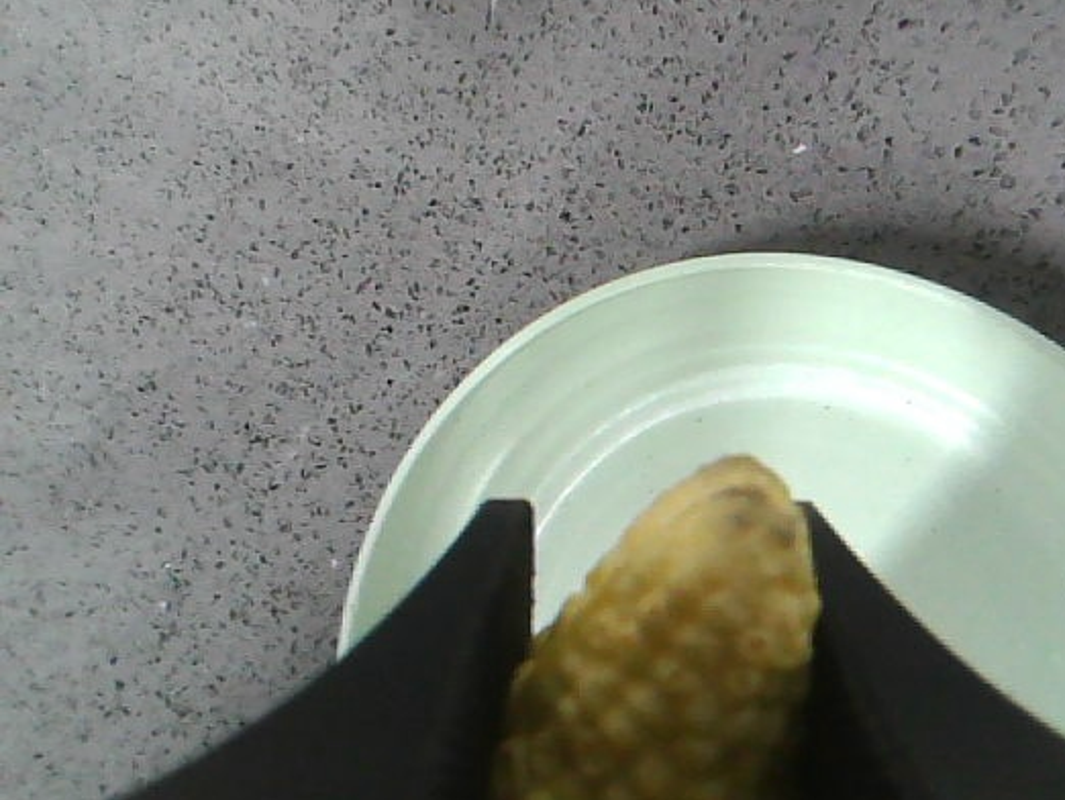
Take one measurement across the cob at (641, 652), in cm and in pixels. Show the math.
Physical span ≈ 2.2 cm
Opposite edges: (535, 641), (807, 670)
Apparent span = √((807 - 535)² + (670 - 641)²) = 274 px
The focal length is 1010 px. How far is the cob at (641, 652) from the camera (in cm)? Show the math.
Depth = focal length · physical span / apparent span = 1010 · 2.2 / 274 = 8.1 cm
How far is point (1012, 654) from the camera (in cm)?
19.9
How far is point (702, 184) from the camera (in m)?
0.237
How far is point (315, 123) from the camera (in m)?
0.278
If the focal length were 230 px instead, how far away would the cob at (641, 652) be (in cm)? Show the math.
Depth = focal length · physical span / apparent span = 230 · 2.2 / 274 = 1.8 cm
